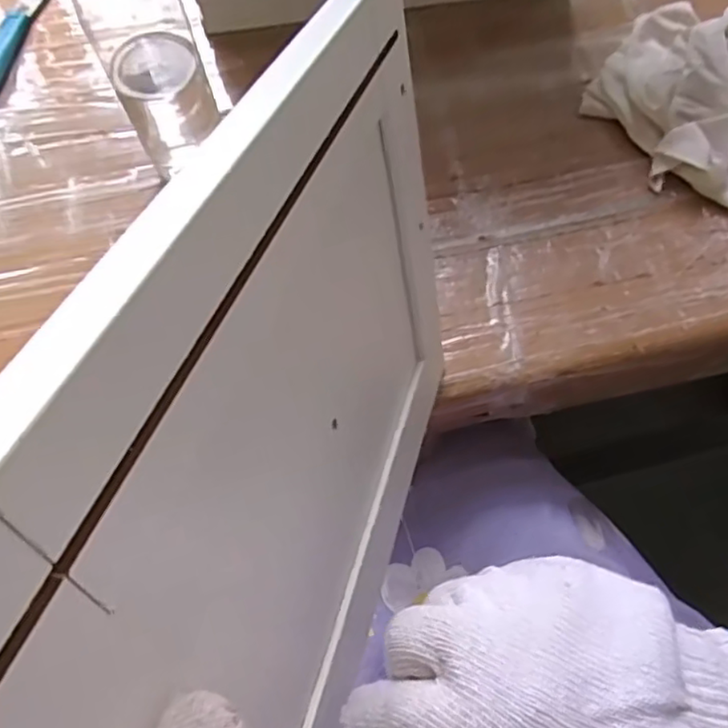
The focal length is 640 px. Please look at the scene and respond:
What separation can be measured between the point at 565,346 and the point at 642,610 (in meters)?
0.248

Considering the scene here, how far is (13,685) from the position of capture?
100 mm

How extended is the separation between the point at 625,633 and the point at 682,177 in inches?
14.99

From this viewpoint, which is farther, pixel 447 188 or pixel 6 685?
pixel 447 188

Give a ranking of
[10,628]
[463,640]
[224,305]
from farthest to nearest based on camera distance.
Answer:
[463,640] → [224,305] → [10,628]

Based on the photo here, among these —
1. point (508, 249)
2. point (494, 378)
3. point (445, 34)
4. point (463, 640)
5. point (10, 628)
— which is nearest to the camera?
point (10, 628)

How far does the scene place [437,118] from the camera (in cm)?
49.0

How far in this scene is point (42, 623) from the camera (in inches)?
4.12

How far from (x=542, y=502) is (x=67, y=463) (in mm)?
404

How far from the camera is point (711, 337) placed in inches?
16.48

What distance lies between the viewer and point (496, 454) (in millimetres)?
487

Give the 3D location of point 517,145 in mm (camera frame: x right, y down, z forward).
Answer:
(116, -161, 483)

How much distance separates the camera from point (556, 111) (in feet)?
1.630

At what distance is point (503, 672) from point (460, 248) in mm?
327

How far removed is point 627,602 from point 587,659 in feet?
0.090

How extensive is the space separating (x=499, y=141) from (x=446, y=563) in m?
0.315

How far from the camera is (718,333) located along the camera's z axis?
0.418 m

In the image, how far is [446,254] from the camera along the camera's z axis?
17.65 inches

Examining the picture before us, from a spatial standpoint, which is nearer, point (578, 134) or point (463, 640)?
point (463, 640)

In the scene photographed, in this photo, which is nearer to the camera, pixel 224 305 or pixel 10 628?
pixel 10 628

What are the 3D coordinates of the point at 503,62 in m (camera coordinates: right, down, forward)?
(0.112, -0.236, 0.522)

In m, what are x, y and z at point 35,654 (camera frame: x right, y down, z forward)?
(-0.053, 0.048, 0.104)

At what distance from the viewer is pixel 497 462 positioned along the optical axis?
47.7cm
